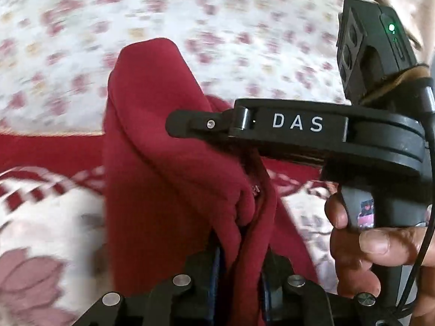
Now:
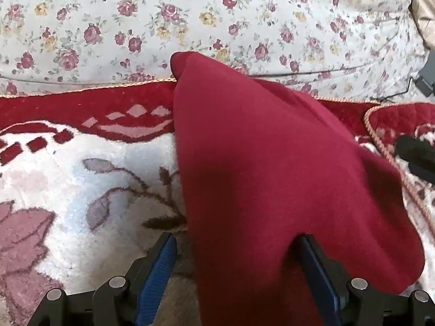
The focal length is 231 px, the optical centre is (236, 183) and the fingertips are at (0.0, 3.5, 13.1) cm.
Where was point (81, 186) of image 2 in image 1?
[82, 239]
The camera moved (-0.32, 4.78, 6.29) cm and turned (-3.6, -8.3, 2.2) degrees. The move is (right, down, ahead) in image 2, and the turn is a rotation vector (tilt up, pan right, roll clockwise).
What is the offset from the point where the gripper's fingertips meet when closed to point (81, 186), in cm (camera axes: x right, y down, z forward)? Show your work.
In image 1: (82, 239)
Lens distortion: too large to triangulate
Depth ≈ 15.4 cm
Right of the camera ≈ -12.3 cm
Down from the camera ≈ 0.2 cm
Offset = (right, down, depth) - fingertips = (-12.3, 0.2, 15.4) - (0.0, 3.5, 13.1) = (-12.3, -3.3, 2.3) cm
Between the fingers? no
